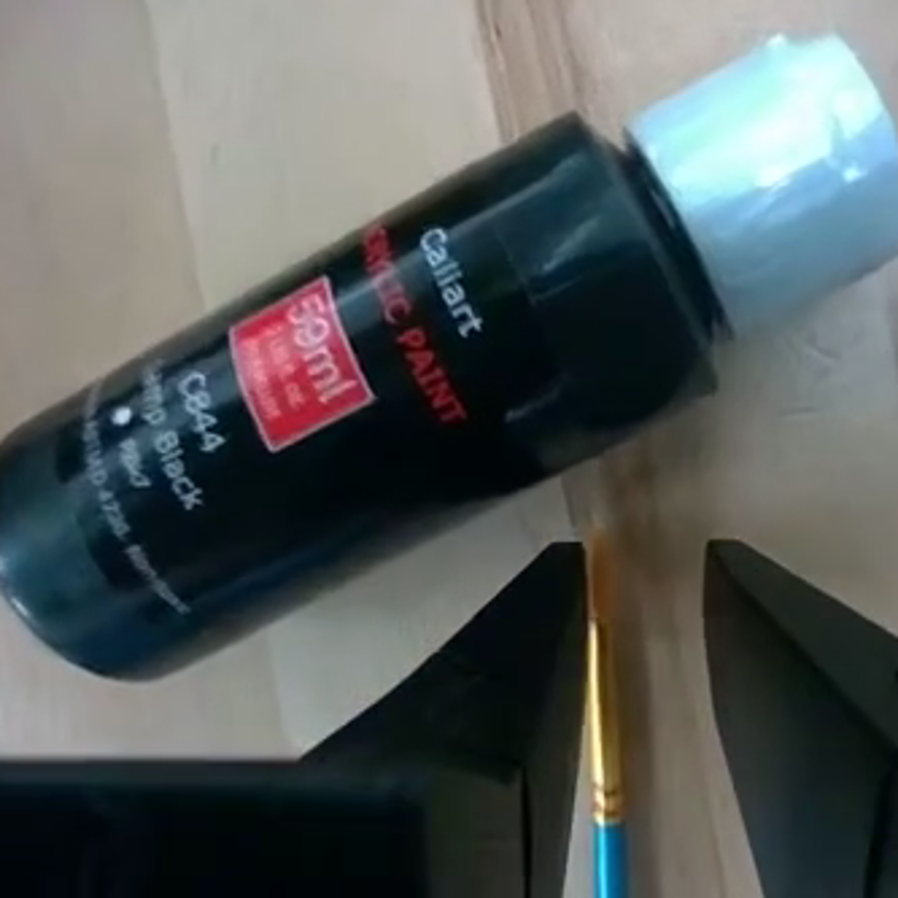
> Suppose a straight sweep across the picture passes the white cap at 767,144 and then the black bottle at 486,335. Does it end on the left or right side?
Left
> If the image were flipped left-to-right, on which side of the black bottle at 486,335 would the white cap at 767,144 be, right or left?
Left
